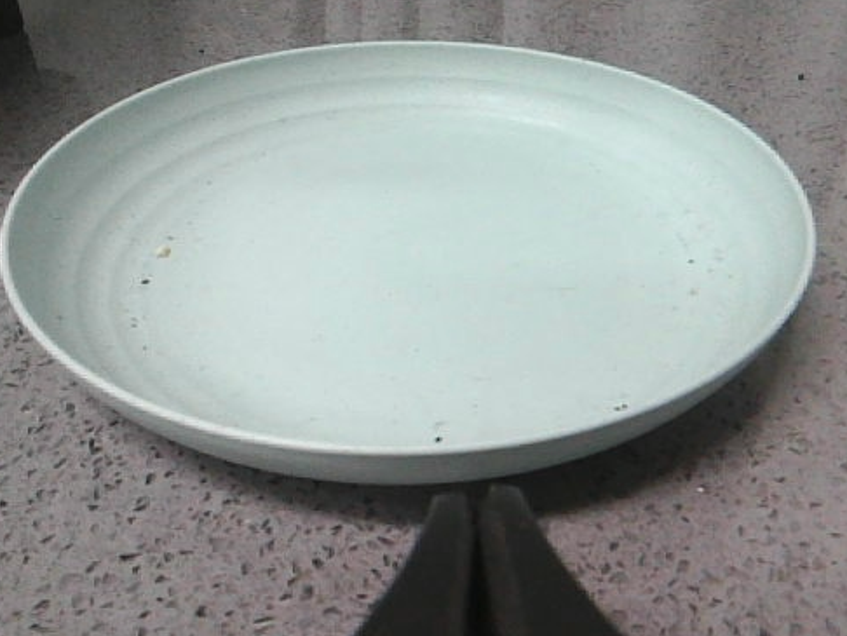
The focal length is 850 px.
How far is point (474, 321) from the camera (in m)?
0.218
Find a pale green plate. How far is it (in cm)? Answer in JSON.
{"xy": [408, 258], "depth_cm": 24.0}
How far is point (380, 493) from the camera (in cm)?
17.5
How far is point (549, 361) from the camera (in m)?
0.205
